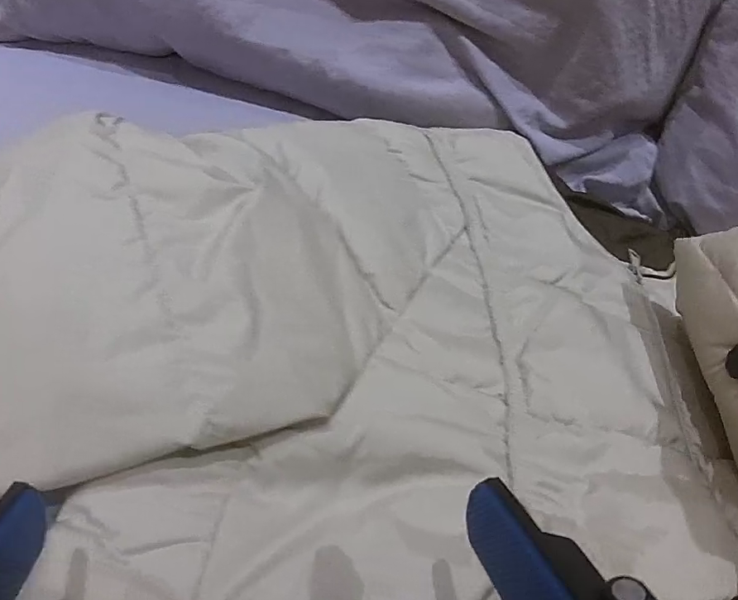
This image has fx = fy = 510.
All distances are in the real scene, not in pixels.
- straight-line distance the spot at pixel (357,477) to the spot at pixel (76,516): 4 in
- the spot at pixel (233,66) vs the spot at pixel (76,516) nearer: the spot at pixel (76,516)
- the spot at pixel (64,0) or the spot at pixel (661,445) in front: the spot at pixel (661,445)
- the spot at pixel (357,477) observed depth: 7 in
- 3D dist the spot at pixel (233,66) to the spot at pixel (125,161): 7 in
